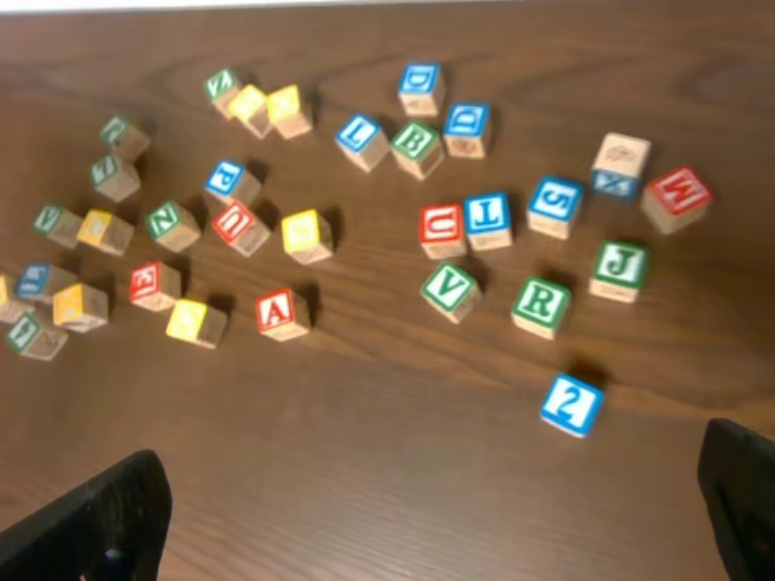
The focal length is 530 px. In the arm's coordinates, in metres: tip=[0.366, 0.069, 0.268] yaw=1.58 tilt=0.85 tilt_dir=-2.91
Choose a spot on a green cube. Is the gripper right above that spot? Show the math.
Green cube: pixel (620, 267)
Spot straight below the gripper: (520, 499)
Error right in the image: about 0.076 m
Error up in the image: about 0.141 m
Image right, in the arm's axes = (cos(yaw), sin(yaw)) = (cos(1.58), sin(1.58)) = (-0.009, 1.000)
Image up, in the arm's axes = (-sin(yaw), cos(yaw)) = (-1.000, -0.009)
Move = error right * image right + error up * image up = 0.076 * (-0.009, 1.000) + 0.141 * (-1.000, -0.009) = (-0.142, 0.075) m
Goal = tip + move = (0.366, 0.069) + (-0.142, 0.075) = (0.224, 0.144) m
Distance to move = sqrt((-0.142)^2 + 0.075^2) = 0.161 m
Lined up (within 0.02 m)? 0.161 >= 0.02, so no
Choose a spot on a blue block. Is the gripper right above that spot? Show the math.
Blue block: pixel (488, 212)
Spot straight below the gripper: (520, 499)
Error right in the image: about -0.008 m
Error up in the image: about 0.193 m
Image right, in the arm's axes = (cos(yaw), sin(yaw)) = (cos(1.58), sin(1.58)) = (-0.009, 1.000)
Image up, in the arm's axes = (-sin(yaw), cos(yaw)) = (-1.000, -0.009)
Move = error right * image right + error up * image up = -0.008 * (-0.009, 1.000) + 0.193 * (-1.000, -0.009) = (-0.193, -0.010) m
Goal = tip + move = (0.366, 0.069) + (-0.193, -0.010) = (0.173, 0.059) m
Distance to move = sqrt((-0.193)^2 + (-0.010)^2) = 0.193 m
Lined up (within 0.02 m)? 0.193 >= 0.02, so no
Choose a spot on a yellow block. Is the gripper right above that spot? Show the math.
Yellow block: pixel (189, 312)
Spot straight below the gripper: (520, 499)
Error right in the image: about -0.251 m
Error up in the image: about 0.137 m
Image right, in the arm's axes = (cos(yaw), sin(yaw)) = (cos(1.58), sin(1.58)) = (-0.009, 1.000)
Image up, in the arm's axes = (-sin(yaw), cos(yaw)) = (-1.000, -0.009)
Move = error right * image right + error up * image up = -0.251 * (-0.009, 1.000) + 0.137 * (-1.000, -0.009) = (-0.135, -0.252) m
Goal = tip + move = (0.366, 0.069) + (-0.135, -0.252) = (0.231, -0.183) m
Distance to move = sqrt((-0.135)^2 + (-0.252)^2) = 0.286 m
Lined up (within 0.02 m)? 0.286 >= 0.02, so no
